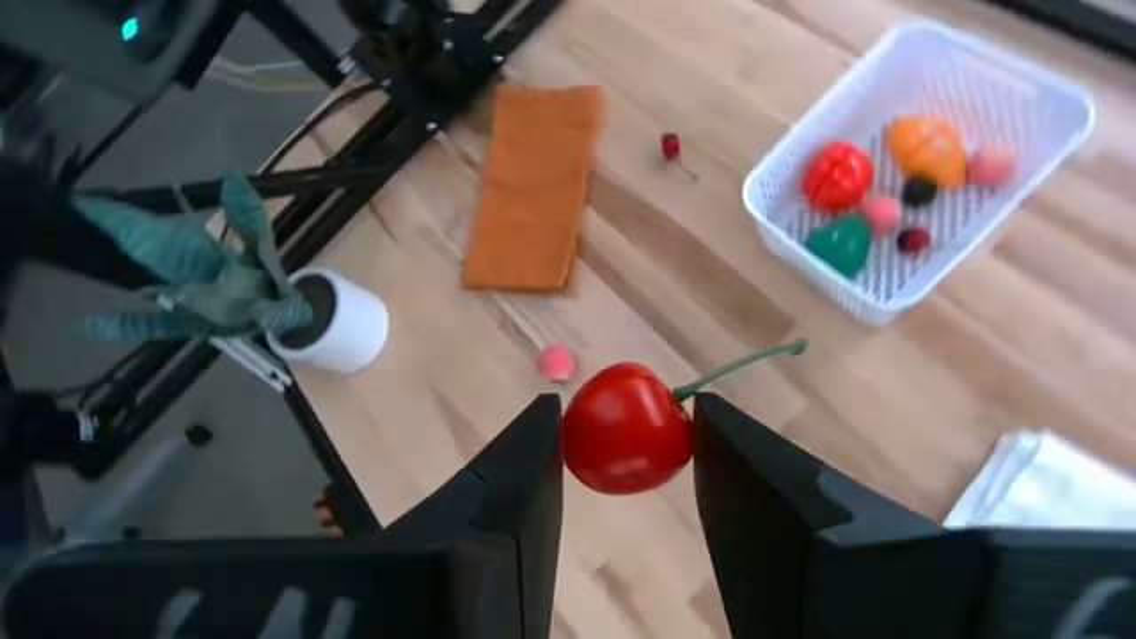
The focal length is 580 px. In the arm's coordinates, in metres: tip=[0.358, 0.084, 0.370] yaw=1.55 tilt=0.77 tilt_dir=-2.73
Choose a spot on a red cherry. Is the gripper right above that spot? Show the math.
Red cherry: at (913, 240)
Spot straight below the gripper: (635, 419)
Gap right in the image ≈ 0.117 m
Gap up in the image ≈ 0.184 m
Image right, in the arm's axes = (cos(yaw), sin(yaw)) = (cos(1.55), sin(1.55)) = (0.021, 1.000)
Image up, in the arm's axes = (-sin(yaw), cos(yaw)) = (-1.000, 0.021)
Move = gap right * image right + gap up * image up = 0.117 * (0.021, 1.000) + 0.184 * (-1.000, 0.021) = (-0.182, 0.121) m
New position = tip + move = (0.358, 0.084) + (-0.182, 0.121) = (0.176, 0.205) m
Length of the move = sqrt((-0.182)^2 + 0.121^2) = 0.219 m
Lined up (within 0.02 m)? 0.219 >= 0.02, so no
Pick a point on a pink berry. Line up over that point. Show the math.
Pink berry: at (554, 362)
Spot straight below the gripper: (635, 419)
Gap right in the image ≈ -0.177 m
Gap up in the image ≈ 0.111 m
Image right, in the arm's axes = (cos(yaw), sin(yaw)) = (cos(1.55), sin(1.55)) = (0.021, 1.000)
Image up, in the arm's axes = (-sin(yaw), cos(yaw)) = (-1.000, 0.021)
Move = gap right * image right + gap up * image up = -0.177 * (0.021, 1.000) + 0.111 * (-1.000, 0.021) = (-0.115, -0.175) m
New position = tip + move = (0.358, 0.084) + (-0.115, -0.175) = (0.243, -0.091) m
Length of the move = sqrt((-0.115)^2 + (-0.175)^2) = 0.209 m
Already lined up (within 0.02 m)? 0.209 >= 0.02, so no
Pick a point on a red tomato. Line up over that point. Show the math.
Red tomato: at (838, 174)
Spot straight below the gripper: (635, 419)
Gap right in the image ≈ 0.070 m
Gap up in the image ≈ 0.236 m
Image right, in the arm's axes = (cos(yaw), sin(yaw)) = (cos(1.55), sin(1.55)) = (0.021, 1.000)
Image up, in the arm's axes = (-sin(yaw), cos(yaw)) = (-1.000, 0.021)
Move = gap right * image right + gap up * image up = 0.070 * (0.021, 1.000) + 0.236 * (-1.000, 0.021) = (-0.235, 0.075) m
New position = tip + move = (0.358, 0.084) + (-0.235, 0.075) = (0.123, 0.159) m
Length of the move = sqrt((-0.235)^2 + 0.075^2) = 0.247 m
Already lined up (within 0.02 m)? 0.247 >= 0.02, so no
